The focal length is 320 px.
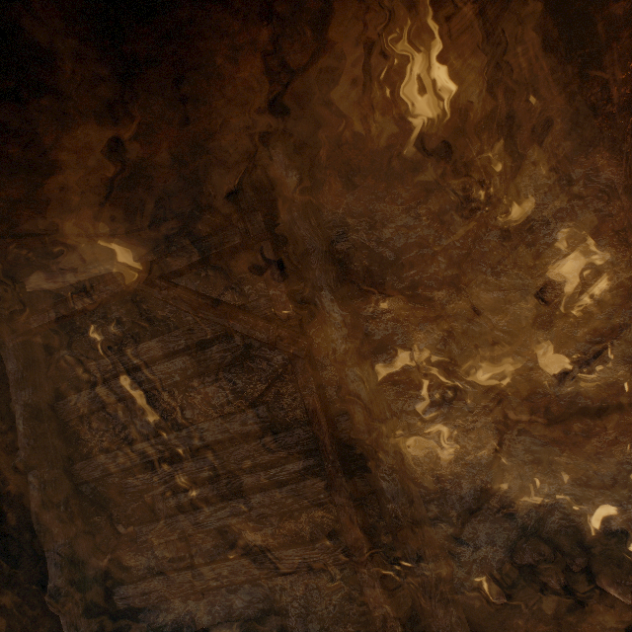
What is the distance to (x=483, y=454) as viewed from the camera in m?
3.32

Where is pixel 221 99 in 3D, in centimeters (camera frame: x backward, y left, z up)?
(-211, 63, 145)

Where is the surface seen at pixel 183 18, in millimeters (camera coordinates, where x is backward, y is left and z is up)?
(-1538, 646, 1449)

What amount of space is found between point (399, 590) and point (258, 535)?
1.44m

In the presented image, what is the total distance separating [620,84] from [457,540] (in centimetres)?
423

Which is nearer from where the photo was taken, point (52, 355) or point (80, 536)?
point (80, 536)

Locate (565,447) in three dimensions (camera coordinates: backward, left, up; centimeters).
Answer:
(-324, -256, -135)

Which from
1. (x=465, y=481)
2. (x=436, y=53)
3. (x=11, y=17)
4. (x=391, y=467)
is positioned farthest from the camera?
(x=465, y=481)

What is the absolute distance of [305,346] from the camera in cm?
261

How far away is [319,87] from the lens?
2.41m

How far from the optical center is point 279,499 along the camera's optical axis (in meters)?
3.00

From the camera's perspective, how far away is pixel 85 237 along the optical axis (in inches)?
126

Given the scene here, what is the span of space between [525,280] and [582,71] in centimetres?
161

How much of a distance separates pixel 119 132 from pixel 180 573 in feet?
13.0

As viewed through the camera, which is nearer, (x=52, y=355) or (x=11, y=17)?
(x=11, y=17)

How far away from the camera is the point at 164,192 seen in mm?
2980

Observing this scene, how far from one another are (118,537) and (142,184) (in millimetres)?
4060

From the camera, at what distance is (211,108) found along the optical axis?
7.08 feet

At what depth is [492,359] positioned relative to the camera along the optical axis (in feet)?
10.0

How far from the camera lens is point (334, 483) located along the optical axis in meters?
2.69

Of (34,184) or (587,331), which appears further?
(587,331)

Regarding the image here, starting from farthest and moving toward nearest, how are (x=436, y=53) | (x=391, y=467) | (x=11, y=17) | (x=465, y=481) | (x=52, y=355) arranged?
(x=52, y=355), (x=465, y=481), (x=391, y=467), (x=436, y=53), (x=11, y=17)

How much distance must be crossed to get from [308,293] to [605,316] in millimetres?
2664
